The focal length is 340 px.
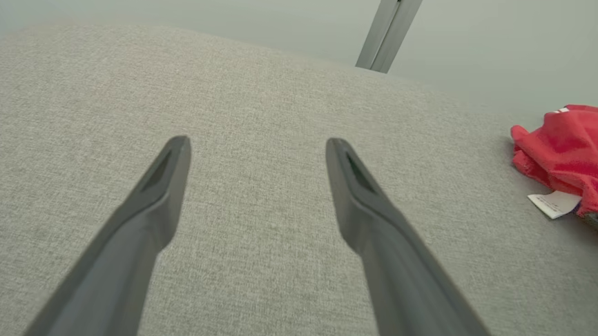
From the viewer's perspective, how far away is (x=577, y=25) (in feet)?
2.313

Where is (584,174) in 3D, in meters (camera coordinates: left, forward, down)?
(-0.215, 0.281, 0.004)

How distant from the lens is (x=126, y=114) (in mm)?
250

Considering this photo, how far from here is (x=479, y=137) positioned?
364 millimetres

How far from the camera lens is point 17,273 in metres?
0.155

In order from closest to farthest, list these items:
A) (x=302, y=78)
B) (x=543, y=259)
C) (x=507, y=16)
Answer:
(x=543, y=259), (x=302, y=78), (x=507, y=16)

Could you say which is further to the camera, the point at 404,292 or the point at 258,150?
the point at 258,150

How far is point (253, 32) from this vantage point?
0.706 meters

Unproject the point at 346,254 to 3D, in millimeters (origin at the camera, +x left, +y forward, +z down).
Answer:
(-28, 217, 52)

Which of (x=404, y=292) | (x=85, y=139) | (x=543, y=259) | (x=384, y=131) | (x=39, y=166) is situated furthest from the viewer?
(x=384, y=131)

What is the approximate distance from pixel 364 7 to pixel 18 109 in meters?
0.637

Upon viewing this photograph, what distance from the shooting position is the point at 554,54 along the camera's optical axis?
744 mm

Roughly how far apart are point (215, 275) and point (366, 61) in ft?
2.200

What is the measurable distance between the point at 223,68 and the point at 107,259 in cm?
30.8

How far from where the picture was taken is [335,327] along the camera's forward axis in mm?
187

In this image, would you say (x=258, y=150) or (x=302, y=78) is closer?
(x=258, y=150)

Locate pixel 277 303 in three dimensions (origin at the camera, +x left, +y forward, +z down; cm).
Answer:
(1.2, 18.5, 7.1)

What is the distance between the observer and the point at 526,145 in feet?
1.066

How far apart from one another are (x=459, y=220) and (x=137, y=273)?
24.4cm

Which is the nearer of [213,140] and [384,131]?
[213,140]

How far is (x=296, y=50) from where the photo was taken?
2.410 feet

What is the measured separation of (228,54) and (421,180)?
0.243m

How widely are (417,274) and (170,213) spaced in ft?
0.181
